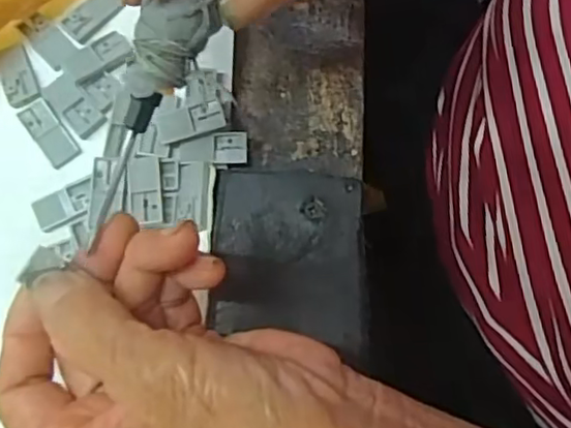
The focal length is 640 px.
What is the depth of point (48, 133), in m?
0.261
